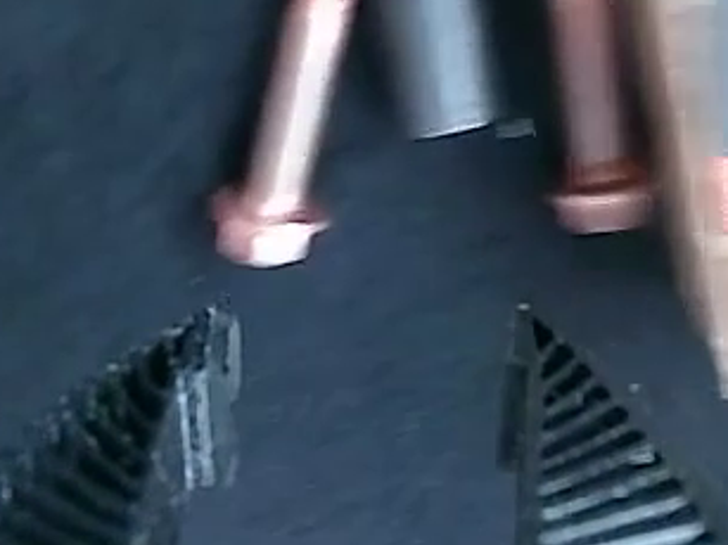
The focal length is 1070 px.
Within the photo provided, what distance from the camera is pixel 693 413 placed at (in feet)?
0.789

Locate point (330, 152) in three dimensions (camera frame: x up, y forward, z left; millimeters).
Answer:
(23, 208, 6)

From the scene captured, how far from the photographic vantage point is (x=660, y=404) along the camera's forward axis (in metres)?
0.239

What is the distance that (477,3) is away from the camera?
19.4 centimetres

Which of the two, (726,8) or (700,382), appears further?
(700,382)

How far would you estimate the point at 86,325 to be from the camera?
222mm

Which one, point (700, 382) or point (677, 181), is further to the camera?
point (700, 382)

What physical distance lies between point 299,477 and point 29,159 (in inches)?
3.61

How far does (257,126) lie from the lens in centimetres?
20.5

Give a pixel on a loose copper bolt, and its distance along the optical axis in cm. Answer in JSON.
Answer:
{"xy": [307, 50], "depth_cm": 19.3}

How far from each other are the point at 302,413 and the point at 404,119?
70 mm

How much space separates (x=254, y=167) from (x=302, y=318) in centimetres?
3.7

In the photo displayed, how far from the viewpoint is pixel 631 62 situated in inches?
7.66

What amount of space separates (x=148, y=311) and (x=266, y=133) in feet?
0.157

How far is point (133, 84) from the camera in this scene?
200 millimetres

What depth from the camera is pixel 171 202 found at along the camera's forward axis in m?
0.211

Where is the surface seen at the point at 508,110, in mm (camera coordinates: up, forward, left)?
(32, 207, -28)
